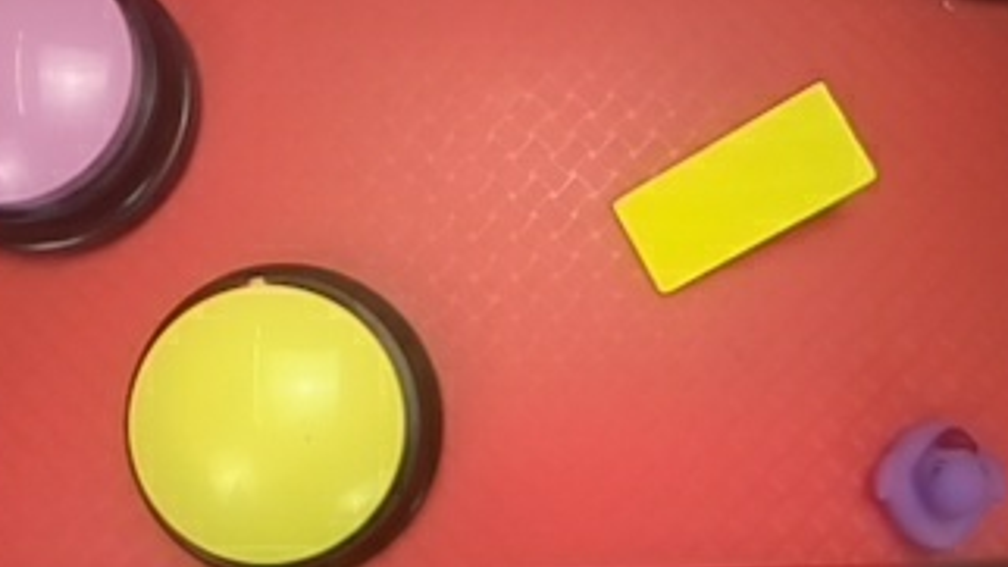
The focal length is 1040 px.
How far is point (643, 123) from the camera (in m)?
0.300
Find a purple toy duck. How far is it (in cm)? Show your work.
Pixel: (940, 487)
Edge pixels: (892, 444), (978, 522)
Size in the image = √((978 − 892)² + (522 − 444)²) = 116 px
Actual size ≈ 3.2 cm
Distance from the camera = focal length × actual size / size in the image = 1040 × 3.2 / 116 = 28.7 cm
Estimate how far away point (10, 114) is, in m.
0.265
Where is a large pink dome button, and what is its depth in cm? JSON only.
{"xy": [23, 89], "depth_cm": 26.5}
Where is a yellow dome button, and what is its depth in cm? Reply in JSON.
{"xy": [273, 421], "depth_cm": 25.8}
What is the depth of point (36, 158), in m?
0.267
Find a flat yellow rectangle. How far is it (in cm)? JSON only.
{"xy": [749, 189], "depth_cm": 28.3}
